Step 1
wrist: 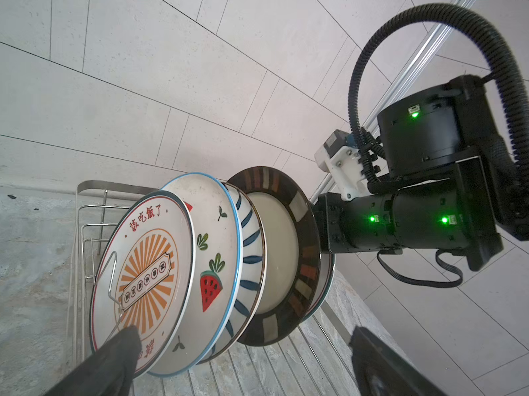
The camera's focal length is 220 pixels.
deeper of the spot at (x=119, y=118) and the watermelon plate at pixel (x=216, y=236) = spot at (x=119, y=118)
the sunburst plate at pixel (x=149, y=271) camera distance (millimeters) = 231
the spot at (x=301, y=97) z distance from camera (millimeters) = 560
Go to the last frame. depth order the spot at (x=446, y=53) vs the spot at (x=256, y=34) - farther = spot at (x=446, y=53)
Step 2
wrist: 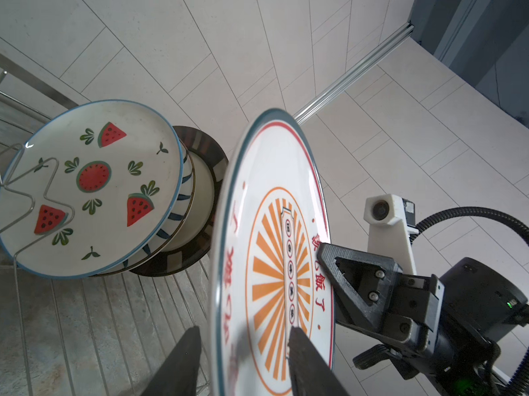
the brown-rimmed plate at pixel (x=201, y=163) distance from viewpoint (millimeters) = 349
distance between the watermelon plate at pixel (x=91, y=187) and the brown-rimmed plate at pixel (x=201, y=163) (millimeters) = 153
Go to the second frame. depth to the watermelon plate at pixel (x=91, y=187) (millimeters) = 238
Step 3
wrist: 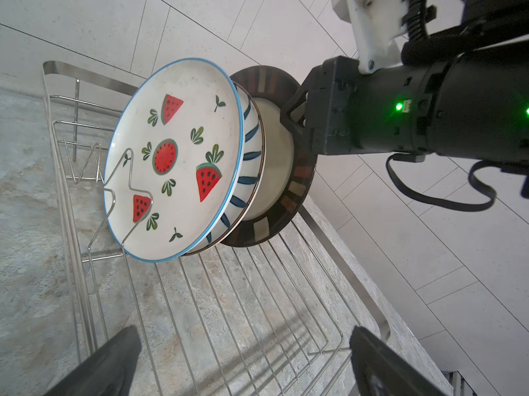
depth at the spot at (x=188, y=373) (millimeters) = 216
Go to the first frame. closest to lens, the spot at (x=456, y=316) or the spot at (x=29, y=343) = spot at (x=29, y=343)
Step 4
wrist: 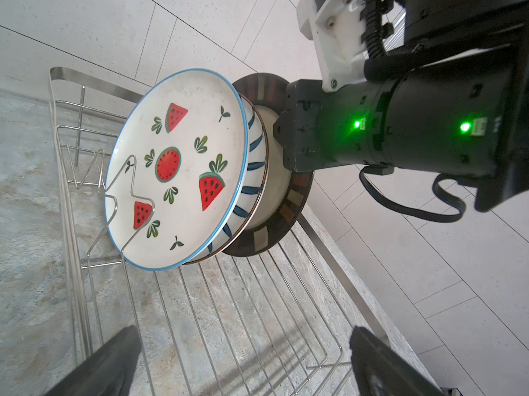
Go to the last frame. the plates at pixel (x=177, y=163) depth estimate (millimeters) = 242
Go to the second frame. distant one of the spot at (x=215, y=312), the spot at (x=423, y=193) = spot at (x=423, y=193)
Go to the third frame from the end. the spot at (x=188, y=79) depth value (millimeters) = 526
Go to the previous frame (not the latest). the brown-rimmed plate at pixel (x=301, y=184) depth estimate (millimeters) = 258
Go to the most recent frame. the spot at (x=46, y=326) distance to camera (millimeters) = 171
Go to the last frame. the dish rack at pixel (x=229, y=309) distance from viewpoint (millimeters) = 298
